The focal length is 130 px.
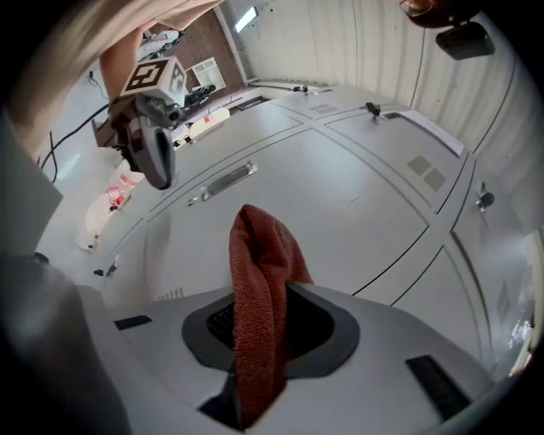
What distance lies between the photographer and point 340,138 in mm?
200

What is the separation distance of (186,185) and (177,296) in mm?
214

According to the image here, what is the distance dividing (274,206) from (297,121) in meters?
0.24

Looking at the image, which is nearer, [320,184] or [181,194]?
[320,184]

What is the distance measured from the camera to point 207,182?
0.735 ft

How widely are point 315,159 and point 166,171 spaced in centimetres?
22.8

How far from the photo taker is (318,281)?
11.3 centimetres

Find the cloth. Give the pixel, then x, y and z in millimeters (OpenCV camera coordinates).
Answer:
(259,281), at (-9, 45, 85)

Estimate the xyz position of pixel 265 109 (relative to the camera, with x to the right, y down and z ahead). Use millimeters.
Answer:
(-24, -355, 348)

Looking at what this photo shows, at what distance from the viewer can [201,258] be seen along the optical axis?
0.507 ft

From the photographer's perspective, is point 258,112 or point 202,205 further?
point 258,112

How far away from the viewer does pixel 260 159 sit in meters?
0.22

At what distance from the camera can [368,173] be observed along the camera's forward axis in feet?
0.50

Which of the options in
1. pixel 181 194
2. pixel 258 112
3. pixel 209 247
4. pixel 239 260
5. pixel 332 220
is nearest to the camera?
pixel 239 260

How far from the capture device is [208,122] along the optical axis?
1.15m

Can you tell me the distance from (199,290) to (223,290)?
84 millimetres

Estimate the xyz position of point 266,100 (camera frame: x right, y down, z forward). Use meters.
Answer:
(-0.171, -3.047, 2.671)

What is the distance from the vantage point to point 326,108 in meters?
0.28
